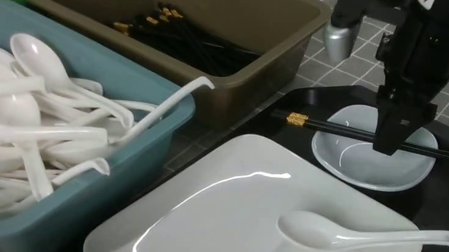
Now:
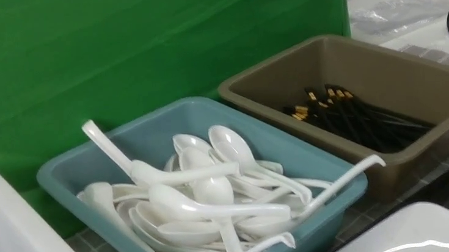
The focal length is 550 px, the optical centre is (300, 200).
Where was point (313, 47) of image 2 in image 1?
out of view
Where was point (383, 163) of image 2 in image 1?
[212, 85]
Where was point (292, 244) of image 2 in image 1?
[105, 171]
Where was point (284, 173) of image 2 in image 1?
[104, 94]
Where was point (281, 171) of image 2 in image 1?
[100, 92]
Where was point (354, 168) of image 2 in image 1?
[180, 90]
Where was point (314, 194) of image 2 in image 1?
[136, 118]
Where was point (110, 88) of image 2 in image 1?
out of view
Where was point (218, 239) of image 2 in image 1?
[21, 166]
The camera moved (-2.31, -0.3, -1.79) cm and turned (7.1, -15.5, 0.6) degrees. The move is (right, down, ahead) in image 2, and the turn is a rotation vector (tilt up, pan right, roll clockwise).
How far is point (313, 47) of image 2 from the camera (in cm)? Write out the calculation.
Match in image 1: out of view, so can't triangulate
Depth ~ 83.4 cm
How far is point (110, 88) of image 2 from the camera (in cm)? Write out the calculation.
Match in image 1: out of view, so can't triangulate
Depth ~ 65.1 cm
